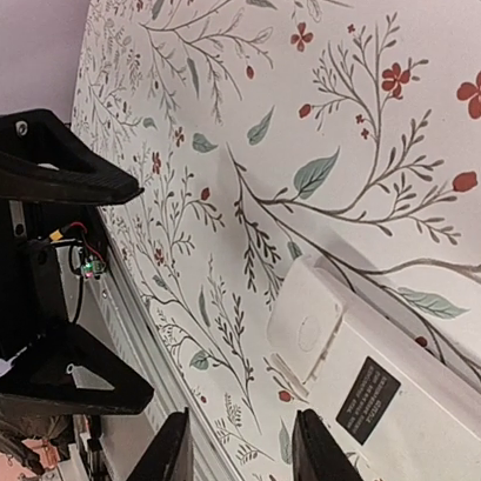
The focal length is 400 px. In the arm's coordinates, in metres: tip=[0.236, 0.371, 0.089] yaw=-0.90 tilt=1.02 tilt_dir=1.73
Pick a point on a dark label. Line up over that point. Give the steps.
Dark label: at (373, 391)
Where the gripper would land: (385, 368)
Error right in the image ≈ -0.005 m
Error up in the image ≈ -0.011 m
Image right, in the arm's axes = (cos(yaw), sin(yaw)) = (cos(-0.90), sin(-0.90)) = (0.622, -0.783)
Image up, in the arm's axes = (-sin(yaw), cos(yaw)) = (0.783, 0.622)
Move = error right × image right + error up × image up = -0.005 × (0.622, -0.783) + (-0.011) × (0.783, 0.622) = (-0.012, -0.003) m
Goal = tip + move = (0.236, 0.371) + (-0.012, -0.003) = (0.224, 0.368) m
Length of the move = √((-0.012)² + (-0.003)²) = 0.012 m
Already lined up (within 0.02 m)? 0.012 < 0.02, so yes
